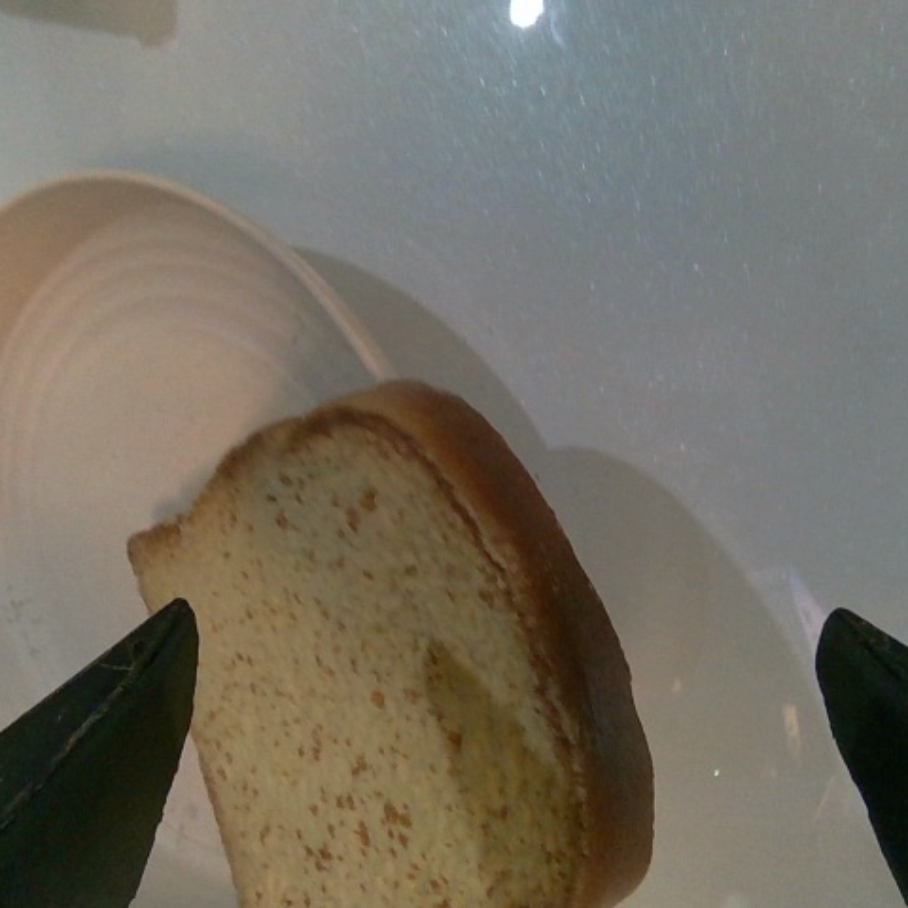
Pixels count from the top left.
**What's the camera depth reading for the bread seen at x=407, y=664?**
5.3 inches

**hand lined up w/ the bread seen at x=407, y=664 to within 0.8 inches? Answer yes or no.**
no

